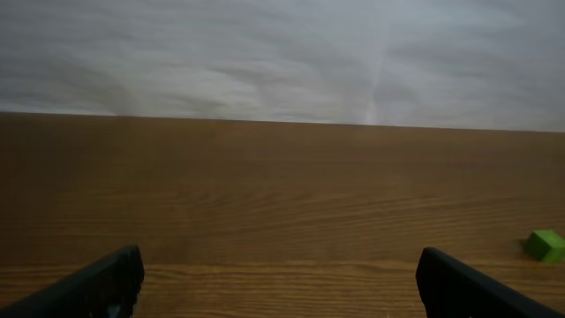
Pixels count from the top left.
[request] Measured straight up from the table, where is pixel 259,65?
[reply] Approx. 120 millimetres
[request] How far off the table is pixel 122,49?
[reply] Approx. 138 millimetres
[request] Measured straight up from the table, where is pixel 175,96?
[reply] Approx. 48 millimetres
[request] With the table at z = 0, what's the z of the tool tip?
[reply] Approx. 172 millimetres
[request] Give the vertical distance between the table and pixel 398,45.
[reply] Approx. 175 millimetres
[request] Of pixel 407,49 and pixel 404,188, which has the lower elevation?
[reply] Pixel 404,188
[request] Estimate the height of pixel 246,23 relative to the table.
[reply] Approx. 197 millimetres
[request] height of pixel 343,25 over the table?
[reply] Approx. 204 millimetres
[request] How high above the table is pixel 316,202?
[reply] Approx. 0 millimetres
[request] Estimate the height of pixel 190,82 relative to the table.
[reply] Approx. 78 millimetres
